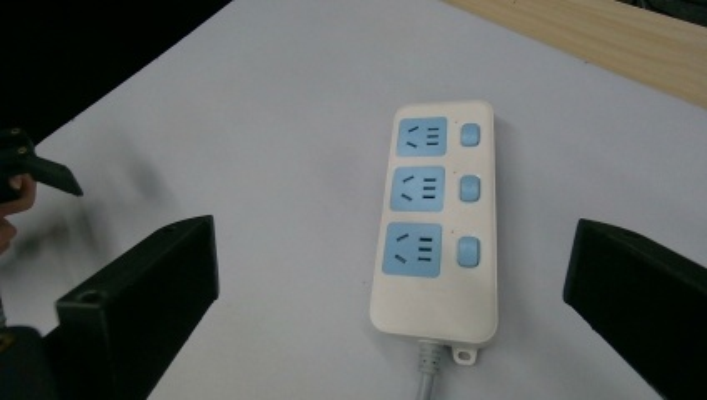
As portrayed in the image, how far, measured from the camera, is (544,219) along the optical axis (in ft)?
0.775

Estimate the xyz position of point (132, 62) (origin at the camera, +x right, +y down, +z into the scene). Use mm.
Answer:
(-318, -199, 520)

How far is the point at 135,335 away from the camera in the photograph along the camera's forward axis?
6.3cm

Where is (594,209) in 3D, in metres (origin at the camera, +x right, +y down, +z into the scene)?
(0.155, 0.006, 0.231)

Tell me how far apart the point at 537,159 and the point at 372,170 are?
0.395 ft

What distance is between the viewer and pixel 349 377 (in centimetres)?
22.3

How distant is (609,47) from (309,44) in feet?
0.901

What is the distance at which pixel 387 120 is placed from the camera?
309mm

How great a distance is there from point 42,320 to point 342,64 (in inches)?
14.04

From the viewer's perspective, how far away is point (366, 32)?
14.64 inches

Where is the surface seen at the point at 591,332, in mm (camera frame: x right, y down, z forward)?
(132, 74, 200)

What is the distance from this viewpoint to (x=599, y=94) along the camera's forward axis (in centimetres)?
26.7

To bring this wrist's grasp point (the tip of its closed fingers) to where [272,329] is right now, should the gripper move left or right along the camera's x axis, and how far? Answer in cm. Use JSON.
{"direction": "left", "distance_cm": 6.5}

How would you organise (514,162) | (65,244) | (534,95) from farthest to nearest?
(65,244) > (534,95) > (514,162)

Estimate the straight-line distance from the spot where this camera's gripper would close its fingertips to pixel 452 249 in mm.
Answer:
115

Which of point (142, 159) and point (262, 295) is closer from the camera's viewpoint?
point (262, 295)

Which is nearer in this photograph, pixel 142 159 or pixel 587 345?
pixel 587 345

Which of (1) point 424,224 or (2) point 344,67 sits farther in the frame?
(2) point 344,67

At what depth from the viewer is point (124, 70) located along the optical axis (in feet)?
1.689

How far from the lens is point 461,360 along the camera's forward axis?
20.7cm

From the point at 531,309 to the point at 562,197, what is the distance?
7.9 centimetres

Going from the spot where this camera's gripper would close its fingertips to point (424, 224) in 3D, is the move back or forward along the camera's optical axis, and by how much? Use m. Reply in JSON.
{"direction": "forward", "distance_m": 0.113}

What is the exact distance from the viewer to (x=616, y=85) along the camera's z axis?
10.50 inches

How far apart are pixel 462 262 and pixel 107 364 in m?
0.182

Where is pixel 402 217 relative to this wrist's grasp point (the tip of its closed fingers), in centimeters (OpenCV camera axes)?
(2.3, 0.5, 11.9)

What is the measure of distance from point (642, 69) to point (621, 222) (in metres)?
0.130

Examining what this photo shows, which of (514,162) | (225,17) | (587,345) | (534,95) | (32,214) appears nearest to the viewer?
(587,345)
